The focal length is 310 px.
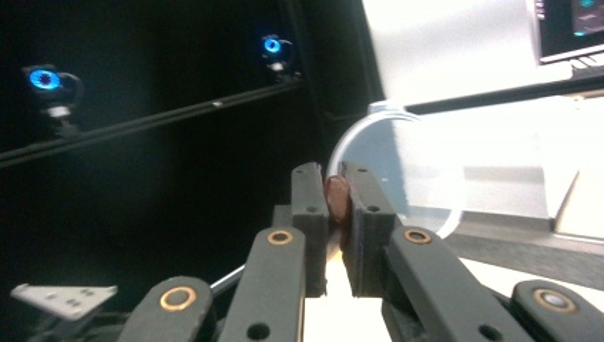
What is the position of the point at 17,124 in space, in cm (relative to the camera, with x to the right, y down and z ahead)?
(-85.3, -13.8, 92.5)

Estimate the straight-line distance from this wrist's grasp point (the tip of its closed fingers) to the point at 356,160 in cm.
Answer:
25.0

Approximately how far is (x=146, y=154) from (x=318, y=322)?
96.3cm

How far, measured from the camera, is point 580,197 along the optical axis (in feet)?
5.672

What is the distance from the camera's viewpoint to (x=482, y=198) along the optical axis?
1711mm

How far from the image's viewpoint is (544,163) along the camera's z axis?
146.3 centimetres

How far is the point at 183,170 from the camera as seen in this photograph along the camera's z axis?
1.240 m

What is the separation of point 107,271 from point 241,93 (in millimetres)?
872

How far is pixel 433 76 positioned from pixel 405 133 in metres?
1.510

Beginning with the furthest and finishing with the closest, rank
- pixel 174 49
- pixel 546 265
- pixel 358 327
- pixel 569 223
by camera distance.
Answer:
pixel 569 223 → pixel 546 265 → pixel 174 49 → pixel 358 327

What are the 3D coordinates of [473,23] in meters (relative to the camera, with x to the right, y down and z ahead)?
(0.799, -0.683, 1.427)

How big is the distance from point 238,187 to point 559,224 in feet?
5.431

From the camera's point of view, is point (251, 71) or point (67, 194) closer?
point (67, 194)

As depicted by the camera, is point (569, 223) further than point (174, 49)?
Yes

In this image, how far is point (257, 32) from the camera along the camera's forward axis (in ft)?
4.651

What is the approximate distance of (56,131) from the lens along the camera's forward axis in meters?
0.979

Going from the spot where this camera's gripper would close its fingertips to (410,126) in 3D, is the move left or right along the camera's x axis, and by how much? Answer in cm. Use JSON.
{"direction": "right", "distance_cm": 9.6}

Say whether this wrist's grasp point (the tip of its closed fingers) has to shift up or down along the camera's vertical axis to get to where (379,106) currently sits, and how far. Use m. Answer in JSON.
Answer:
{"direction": "up", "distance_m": 0.074}

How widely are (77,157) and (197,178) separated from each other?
1.357 feet

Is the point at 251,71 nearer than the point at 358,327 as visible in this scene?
No

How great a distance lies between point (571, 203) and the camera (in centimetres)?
172.1

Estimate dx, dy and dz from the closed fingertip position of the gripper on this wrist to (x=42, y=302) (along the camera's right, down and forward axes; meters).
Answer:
(-0.295, 0.139, 0.227)

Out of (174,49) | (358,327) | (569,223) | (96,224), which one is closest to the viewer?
(358,327)

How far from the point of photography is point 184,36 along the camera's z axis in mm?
1210

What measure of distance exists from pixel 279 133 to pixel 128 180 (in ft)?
2.270

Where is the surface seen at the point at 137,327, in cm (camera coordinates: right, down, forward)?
(-2.7, 2.5, 5.0)

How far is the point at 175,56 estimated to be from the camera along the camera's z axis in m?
1.194
